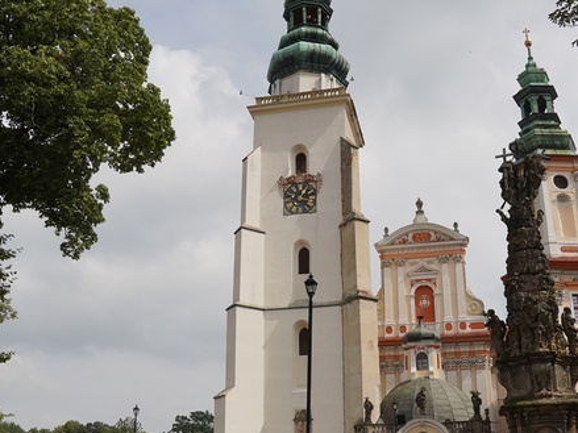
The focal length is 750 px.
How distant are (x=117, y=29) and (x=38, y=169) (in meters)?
3.75

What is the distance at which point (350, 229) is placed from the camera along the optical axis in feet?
114

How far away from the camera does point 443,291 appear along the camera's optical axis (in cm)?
4701

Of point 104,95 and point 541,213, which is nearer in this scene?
point 104,95

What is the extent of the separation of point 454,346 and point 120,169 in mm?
32632

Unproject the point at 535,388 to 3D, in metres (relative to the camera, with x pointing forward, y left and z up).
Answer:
(15.81, -5.32, -3.72)

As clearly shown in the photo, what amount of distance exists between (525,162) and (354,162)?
18.1 metres

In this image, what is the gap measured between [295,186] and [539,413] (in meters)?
23.1

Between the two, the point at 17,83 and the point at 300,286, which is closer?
the point at 17,83

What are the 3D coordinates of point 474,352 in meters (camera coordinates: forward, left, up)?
(45.21, -11.41, -8.33)

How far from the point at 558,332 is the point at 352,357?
16.7m

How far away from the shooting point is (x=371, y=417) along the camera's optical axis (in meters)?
34.1

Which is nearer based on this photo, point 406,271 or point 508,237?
point 508,237

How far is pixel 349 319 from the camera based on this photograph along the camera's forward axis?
109 ft

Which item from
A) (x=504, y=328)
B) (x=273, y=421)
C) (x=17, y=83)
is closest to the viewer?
(x=17, y=83)

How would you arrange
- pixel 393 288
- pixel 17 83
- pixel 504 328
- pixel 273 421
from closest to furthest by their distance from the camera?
pixel 17 83, pixel 504 328, pixel 273 421, pixel 393 288

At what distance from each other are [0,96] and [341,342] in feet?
70.7

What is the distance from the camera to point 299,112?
3901 cm

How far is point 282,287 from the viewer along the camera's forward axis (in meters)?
35.4

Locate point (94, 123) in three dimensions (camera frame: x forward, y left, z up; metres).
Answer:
(15.17, 3.89, 1.86)

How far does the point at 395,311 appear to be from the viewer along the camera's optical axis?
47.4m

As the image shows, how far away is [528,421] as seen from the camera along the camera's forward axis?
1561cm

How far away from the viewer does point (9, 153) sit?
1519 cm
